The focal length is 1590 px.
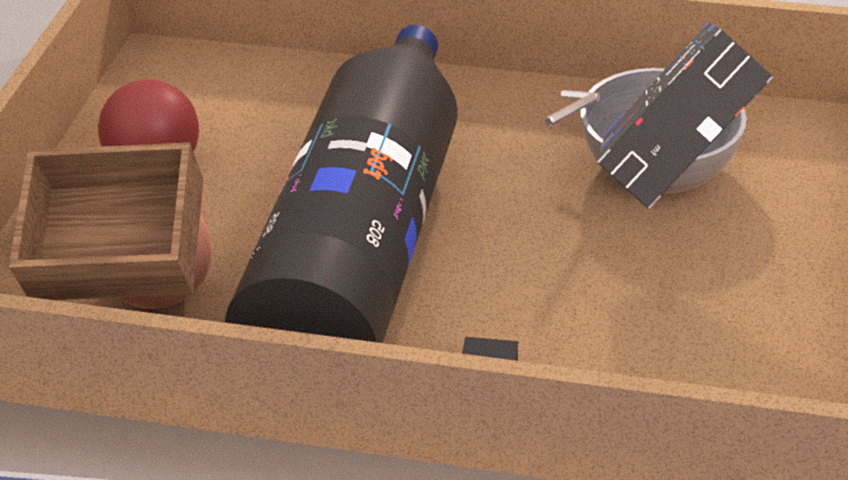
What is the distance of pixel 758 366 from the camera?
0.92 metres

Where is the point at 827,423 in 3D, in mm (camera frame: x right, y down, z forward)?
(202, 92, 795)

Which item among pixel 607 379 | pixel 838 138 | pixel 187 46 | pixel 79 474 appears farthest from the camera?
pixel 187 46

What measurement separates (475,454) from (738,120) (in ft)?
1.05

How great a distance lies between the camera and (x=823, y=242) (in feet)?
3.31

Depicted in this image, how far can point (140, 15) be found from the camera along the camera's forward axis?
1.21 metres

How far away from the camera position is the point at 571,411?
0.83 metres

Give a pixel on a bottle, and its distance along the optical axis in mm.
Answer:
(354,198), 913 mm

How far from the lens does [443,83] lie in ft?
3.39

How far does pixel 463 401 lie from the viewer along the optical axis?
33.02 inches

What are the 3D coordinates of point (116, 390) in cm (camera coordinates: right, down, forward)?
(-17.2, 8.4, 89.0)

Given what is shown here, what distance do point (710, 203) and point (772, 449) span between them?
0.26m

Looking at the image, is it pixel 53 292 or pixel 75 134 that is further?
pixel 75 134

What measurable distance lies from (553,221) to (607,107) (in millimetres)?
100

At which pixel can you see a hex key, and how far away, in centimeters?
[581, 104], 102.8 centimeters

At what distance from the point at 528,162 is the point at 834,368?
0.26m

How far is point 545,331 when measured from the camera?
0.95m

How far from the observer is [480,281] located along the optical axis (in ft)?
3.24

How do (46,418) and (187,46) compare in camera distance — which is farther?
(187,46)
